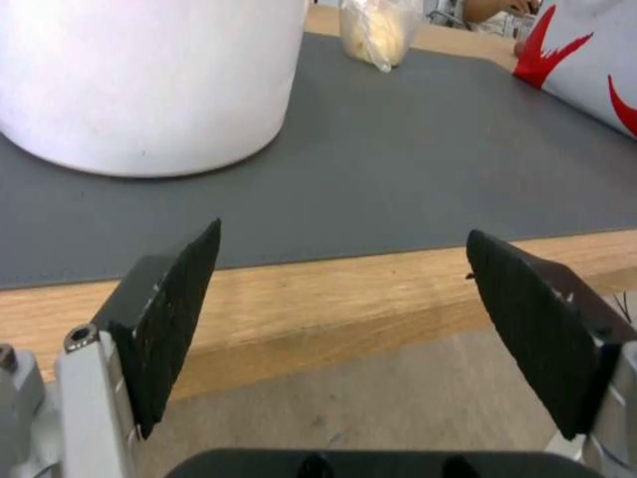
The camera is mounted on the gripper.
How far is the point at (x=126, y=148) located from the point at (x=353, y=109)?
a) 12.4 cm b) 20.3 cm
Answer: b)
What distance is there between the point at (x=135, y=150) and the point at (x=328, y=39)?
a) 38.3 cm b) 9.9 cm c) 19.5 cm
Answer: a)
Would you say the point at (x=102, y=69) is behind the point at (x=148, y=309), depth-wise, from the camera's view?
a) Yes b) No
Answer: a)
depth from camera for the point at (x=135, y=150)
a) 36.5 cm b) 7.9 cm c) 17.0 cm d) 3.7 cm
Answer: c)
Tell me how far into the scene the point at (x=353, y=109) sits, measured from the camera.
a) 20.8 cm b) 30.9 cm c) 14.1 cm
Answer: b)
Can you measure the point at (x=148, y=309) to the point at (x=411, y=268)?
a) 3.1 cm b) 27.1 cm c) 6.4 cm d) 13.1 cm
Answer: d)
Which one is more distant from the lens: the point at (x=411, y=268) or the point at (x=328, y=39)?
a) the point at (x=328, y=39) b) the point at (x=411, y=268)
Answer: a)
